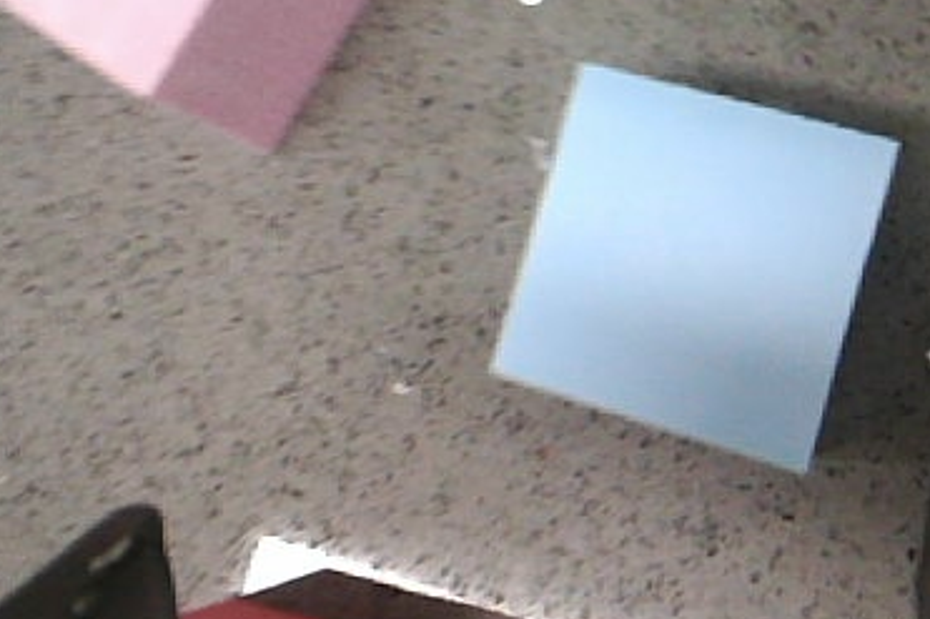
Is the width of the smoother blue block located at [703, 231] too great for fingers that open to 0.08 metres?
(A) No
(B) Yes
A
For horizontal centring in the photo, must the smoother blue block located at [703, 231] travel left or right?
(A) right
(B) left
B
